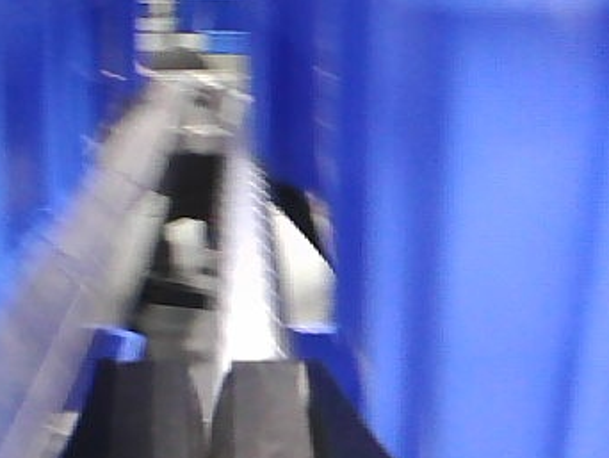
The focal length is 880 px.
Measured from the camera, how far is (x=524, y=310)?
8.78 inches

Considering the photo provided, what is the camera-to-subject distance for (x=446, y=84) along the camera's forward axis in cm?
20.3

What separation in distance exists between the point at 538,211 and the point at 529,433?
6.0 cm

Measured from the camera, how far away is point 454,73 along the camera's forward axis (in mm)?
200

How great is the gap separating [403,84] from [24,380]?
18.6cm

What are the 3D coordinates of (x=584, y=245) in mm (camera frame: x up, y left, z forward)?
(-3, -64, 216)

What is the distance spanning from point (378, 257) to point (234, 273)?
188 millimetres

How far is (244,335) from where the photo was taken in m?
0.368

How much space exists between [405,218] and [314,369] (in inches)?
5.01

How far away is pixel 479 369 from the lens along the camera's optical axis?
0.751ft

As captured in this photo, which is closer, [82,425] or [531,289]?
[82,425]

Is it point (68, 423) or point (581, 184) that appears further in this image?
point (68, 423)

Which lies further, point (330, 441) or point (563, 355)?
point (563, 355)

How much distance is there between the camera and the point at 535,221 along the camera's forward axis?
214 millimetres

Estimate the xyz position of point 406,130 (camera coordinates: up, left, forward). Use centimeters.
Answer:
(2.5, -2.5, 22.7)

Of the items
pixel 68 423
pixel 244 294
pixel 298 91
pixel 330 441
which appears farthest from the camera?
pixel 298 91

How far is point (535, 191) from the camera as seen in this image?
21.1 centimetres

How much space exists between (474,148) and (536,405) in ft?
0.227

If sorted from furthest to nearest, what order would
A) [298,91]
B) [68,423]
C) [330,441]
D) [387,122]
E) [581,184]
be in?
[298,91]
[68,423]
[387,122]
[581,184]
[330,441]

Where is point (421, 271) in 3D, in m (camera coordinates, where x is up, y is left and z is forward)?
(-0.010, -0.029, 0.228)

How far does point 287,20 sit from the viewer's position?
499 mm

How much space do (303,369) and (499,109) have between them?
0.372 feet

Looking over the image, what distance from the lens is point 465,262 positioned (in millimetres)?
217
